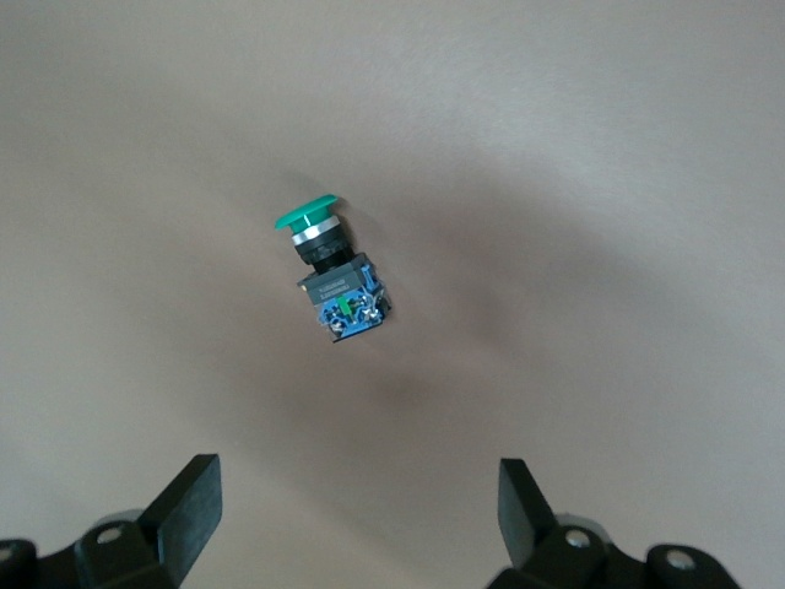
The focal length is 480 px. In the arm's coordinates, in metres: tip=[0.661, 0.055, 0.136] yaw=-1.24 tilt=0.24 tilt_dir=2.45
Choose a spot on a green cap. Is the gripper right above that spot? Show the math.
Green cap: pixel (312, 214)
Spot straight below the gripper: (420, 341)
Gap right in the picture ≈ -0.055 m
Gap up in the picture ≈ 0.079 m
Picture right, in the arm's axes = (cos(yaw), sin(yaw)) = (cos(-1.24), sin(-1.24)) = (0.325, -0.946)
Picture up, in the arm's axes = (-sin(yaw), cos(yaw)) = (0.946, 0.325)
Move = gap right × picture right + gap up × picture up = -0.055 × (0.325, -0.946) + 0.079 × (0.946, 0.325) = (0.057, 0.078) m
Target = tip + move = (0.661, 0.055) + (0.057, 0.078) = (0.718, 0.133) m
Length of the move = √(0.057² + 0.078²) = 0.097 m
Lined up (within 0.02 m)? 0.097 ≥ 0.02, so no
